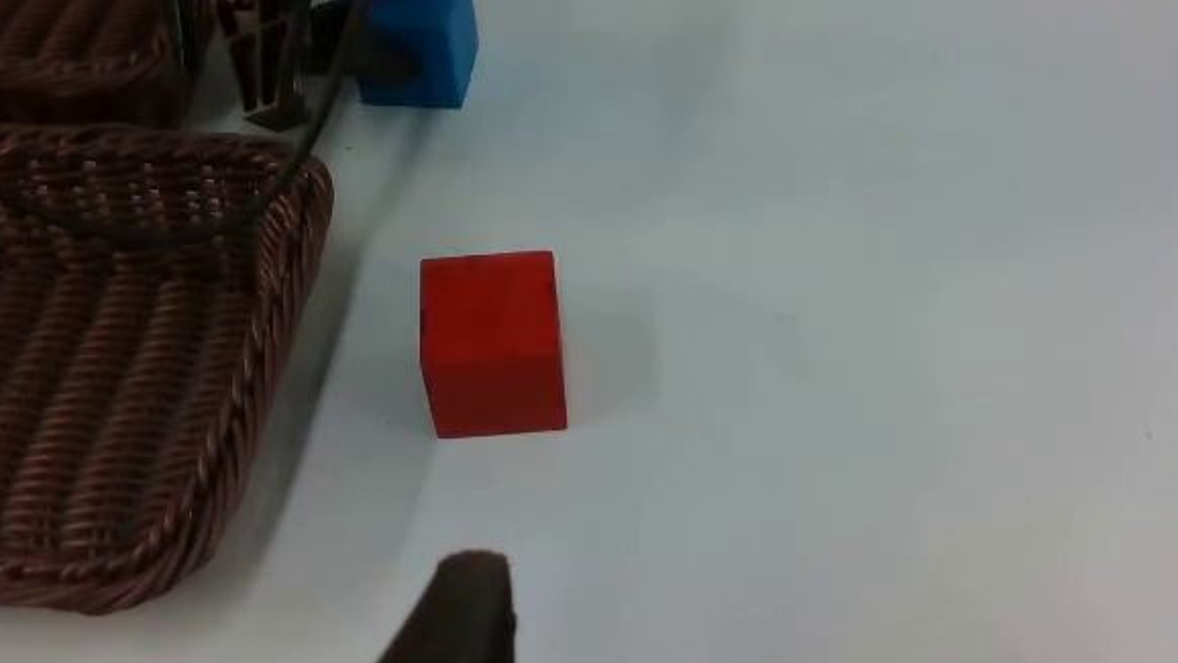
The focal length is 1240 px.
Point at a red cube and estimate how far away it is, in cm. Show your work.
Pixel: (492, 341)
Edge pixels: (484, 256), (497, 433)
Span in the image = √((497 − 484)² + (433 − 256)²) = 177 px
True span ≈ 6.6 cm
Depth = focal length × true span / span in the image = 1240 × 6.6 / 177 = 46.2 cm
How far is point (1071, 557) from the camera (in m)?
0.423
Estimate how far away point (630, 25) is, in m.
0.621
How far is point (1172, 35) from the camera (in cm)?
59.3
